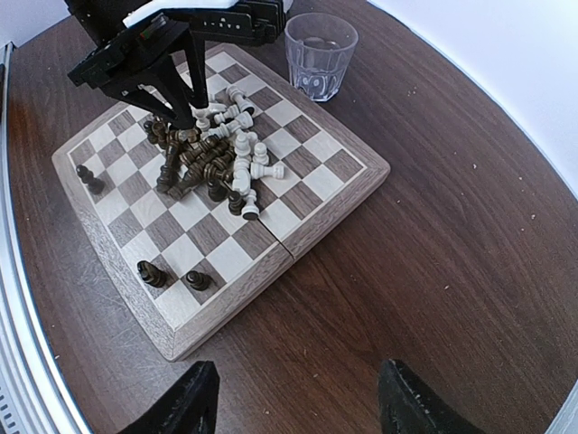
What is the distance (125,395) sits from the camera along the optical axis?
0.224m

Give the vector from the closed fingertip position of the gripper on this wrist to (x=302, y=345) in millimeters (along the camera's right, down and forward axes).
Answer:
(6, 63, 167)

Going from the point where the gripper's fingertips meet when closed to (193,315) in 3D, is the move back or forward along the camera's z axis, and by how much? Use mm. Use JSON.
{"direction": "forward", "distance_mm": 147}

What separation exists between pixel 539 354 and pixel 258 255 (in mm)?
351

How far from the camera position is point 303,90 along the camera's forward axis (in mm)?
356

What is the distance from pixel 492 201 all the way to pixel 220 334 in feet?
1.151

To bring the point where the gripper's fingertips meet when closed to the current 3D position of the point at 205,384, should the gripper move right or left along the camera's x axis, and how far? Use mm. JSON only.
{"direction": "left", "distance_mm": 29}

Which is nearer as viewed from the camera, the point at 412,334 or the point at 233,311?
the point at 233,311

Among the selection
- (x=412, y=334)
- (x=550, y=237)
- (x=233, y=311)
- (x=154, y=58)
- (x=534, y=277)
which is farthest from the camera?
(x=550, y=237)

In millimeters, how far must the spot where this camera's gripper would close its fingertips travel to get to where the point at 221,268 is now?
176

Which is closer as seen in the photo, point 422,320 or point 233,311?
point 233,311

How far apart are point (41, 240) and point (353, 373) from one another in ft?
1.206

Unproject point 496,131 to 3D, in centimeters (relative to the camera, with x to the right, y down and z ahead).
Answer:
(30.9, -12.6, 38.6)

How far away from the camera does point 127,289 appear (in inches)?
9.53

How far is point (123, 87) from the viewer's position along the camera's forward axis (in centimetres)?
18.6

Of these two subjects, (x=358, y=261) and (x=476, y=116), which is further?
(x=476, y=116)

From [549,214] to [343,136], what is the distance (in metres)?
0.326

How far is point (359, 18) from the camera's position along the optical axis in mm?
471

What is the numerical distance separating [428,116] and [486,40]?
0.208m

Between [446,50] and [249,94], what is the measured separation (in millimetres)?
386

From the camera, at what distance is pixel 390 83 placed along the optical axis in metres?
0.400

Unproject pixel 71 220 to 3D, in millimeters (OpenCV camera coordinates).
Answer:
(-253, 6, 287)

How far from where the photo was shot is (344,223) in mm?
308

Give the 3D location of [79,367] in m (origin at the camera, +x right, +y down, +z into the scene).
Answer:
(-0.214, 0.152, 0.227)

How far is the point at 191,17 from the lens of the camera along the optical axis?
14.6 cm

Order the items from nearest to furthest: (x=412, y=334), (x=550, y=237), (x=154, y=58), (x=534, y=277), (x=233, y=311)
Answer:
1. (x=154, y=58)
2. (x=233, y=311)
3. (x=412, y=334)
4. (x=534, y=277)
5. (x=550, y=237)

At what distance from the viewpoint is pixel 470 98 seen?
40.9 centimetres
